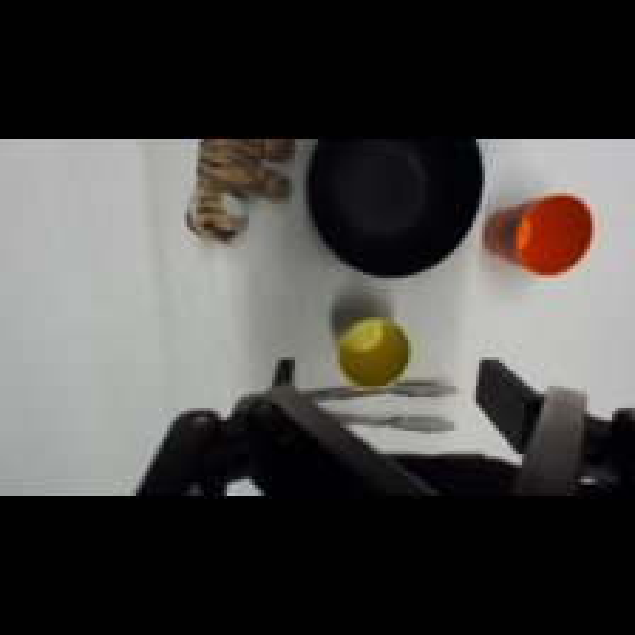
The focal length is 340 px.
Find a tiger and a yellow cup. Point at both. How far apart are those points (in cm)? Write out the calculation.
Tiger: pixel (228, 171), depth ≈ 31.9 cm
Yellow cup: pixel (372, 352), depth ≈ 42.7 cm
Difference across the image ≈ 23.5 cm
Depth difference = 42.7 − 31.9 = 10.8 cm
Total distance = √(difference across the image² + depth difference²) = √(23.5² + 10.8²) = 25.9 cm
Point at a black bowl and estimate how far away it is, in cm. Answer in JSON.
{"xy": [386, 208], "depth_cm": 39.8}
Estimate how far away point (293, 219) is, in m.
0.396
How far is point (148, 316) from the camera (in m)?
0.415
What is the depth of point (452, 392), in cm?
46.6
